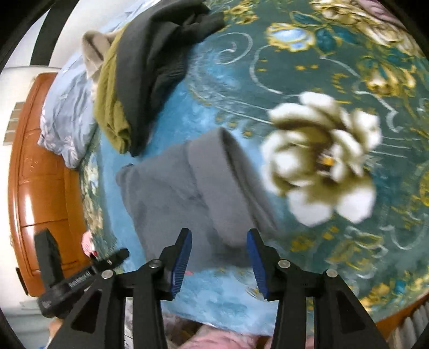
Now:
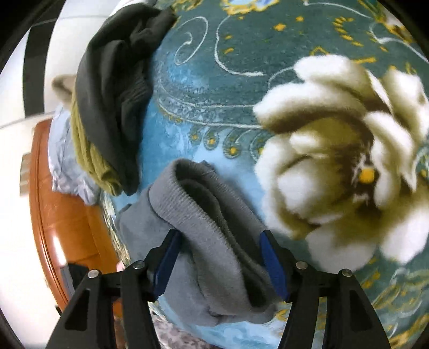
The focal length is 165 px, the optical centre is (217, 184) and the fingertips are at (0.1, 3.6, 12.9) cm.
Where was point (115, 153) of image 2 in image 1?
[137, 114]
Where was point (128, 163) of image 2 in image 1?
[143, 126]
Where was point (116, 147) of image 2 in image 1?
[140, 109]
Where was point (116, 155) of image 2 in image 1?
[137, 116]
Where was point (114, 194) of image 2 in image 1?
[121, 151]
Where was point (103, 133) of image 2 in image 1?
[135, 93]
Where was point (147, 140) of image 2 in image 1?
[167, 111]
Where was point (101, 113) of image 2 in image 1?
[139, 77]
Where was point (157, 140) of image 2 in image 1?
[180, 114]
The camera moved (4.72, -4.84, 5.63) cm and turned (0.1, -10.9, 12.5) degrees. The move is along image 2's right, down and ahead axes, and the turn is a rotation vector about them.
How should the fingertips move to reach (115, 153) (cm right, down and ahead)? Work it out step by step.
In image 1: (137, 114)
Lens distortion: significant, but it mostly cancels in the depth
Corrected for the turn = (137, 114) rotated by (-0.1, 10.9, -12.5) degrees = (161, 134)
Shift in x = 161 − 115 = 46 px
Pixels from centre = 161 − 217 = -56 px
Depth = (focal length × move right − pixels from centre × move ahead) / shift = (165 × 4.72 − (-56) × 5.63) / 46 = (778.8 − (-315.28)) / 46 = 1094.08 / 46 = 23.8 cm
Right of the camera ≈ -17.6 cm
Down from the camera ≈ -5.3 cm
From the fingertips = (right, down, depth) − fingertips = (-17.6, -5.3, 23.8) − (0.1, 3.6, 12.9) = (-17.7, -8.9, 10.9) cm
Between the fingers? no
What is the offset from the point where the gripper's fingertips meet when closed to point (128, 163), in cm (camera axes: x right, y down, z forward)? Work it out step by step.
In image 1: (143, 126)
Lens distortion: significant, but it mostly cancels in the depth
Corrected for the turn = (143, 126) rotated by (-0.1, 10.9, -12.5) degrees = (168, 143)
Shift in x = 168 − 128 = 40 px
Pixels from centre = 168 − 217 = -49 px
Depth = (focal length × move right − pixels from centre × move ahead) / shift = (165 × 4.72 − (-49) × 5.63) / 40 = (778.8 − (-275.87)) / 40 = 1054.67 / 40 = 26.4 cm
Right of the camera ≈ -16.2 cm
Down from the camera ≈ -3.9 cm
From the fingertips = (right, down, depth) − fingertips = (-16.2, -3.9, 26.4) − (0.1, 3.6, 12.9) = (-16.3, -7.5, 13.5) cm
Between the fingers? no
